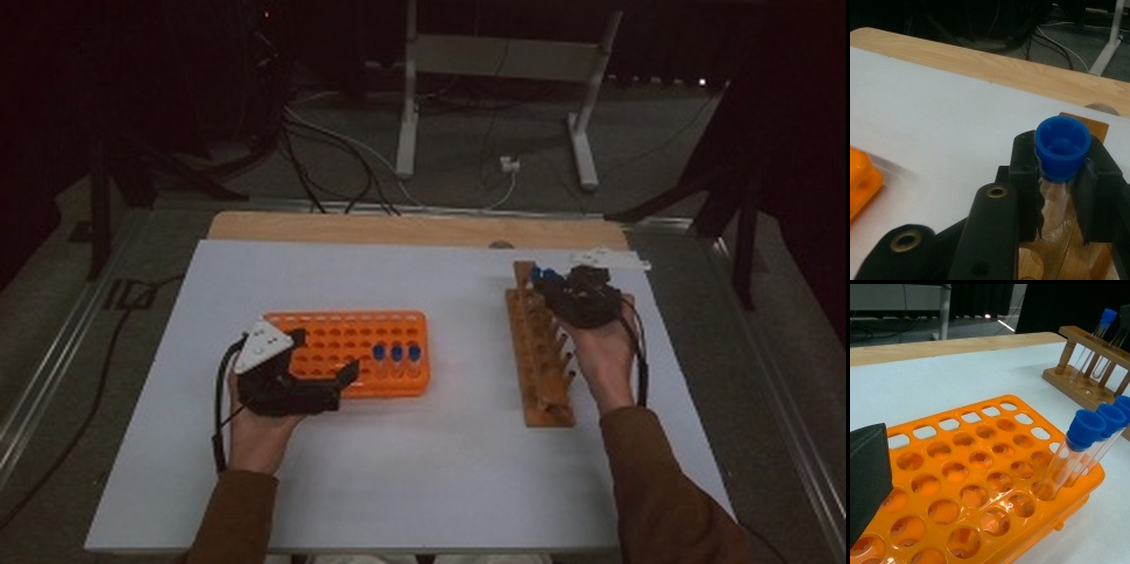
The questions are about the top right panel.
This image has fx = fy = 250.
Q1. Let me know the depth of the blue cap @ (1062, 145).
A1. 8.9 centimetres

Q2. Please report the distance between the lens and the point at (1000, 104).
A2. 32.3 centimetres

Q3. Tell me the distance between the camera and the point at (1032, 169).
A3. 7.7 centimetres

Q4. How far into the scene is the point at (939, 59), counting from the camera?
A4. 46.2 centimetres

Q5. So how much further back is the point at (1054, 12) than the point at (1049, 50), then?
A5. 32.8 centimetres

